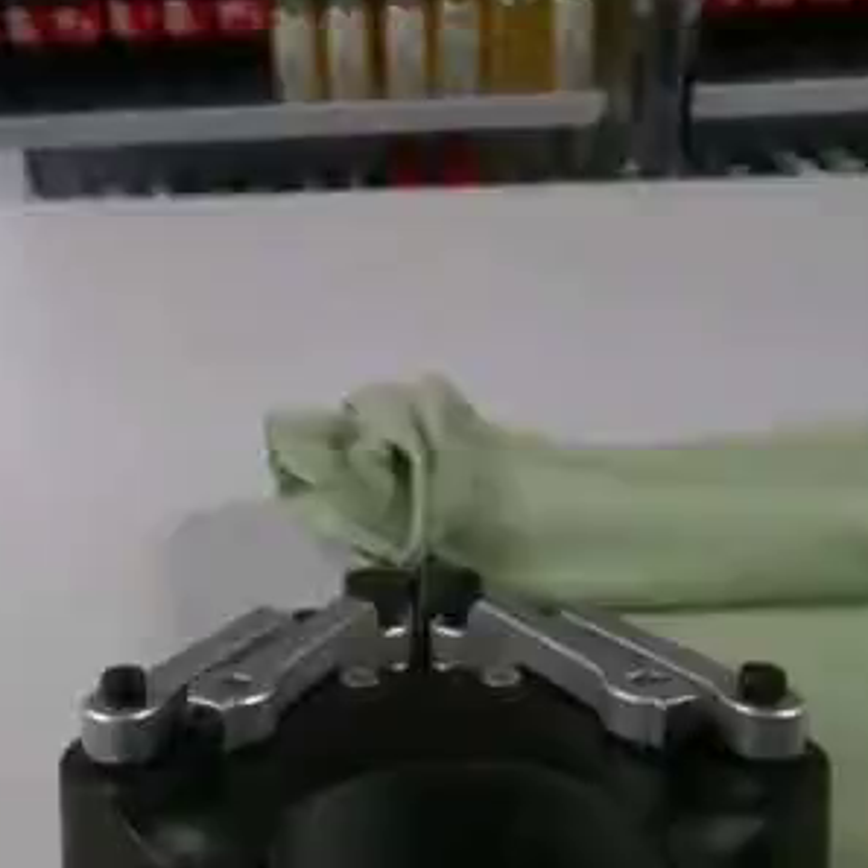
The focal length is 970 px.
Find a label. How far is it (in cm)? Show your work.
Pixel: (404, 27)
Opposite edges: (403, 9), (407, 97)
Span in the image = √((407 - 403)² + (97 - 9)²) = 88 px
True span ≈ 11.1 cm
Depth = focal length × true span / span in the image = 970 × 11.1 / 88 = 122.4 cm
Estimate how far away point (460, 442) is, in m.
0.301
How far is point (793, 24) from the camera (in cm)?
125.8
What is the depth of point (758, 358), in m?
0.371
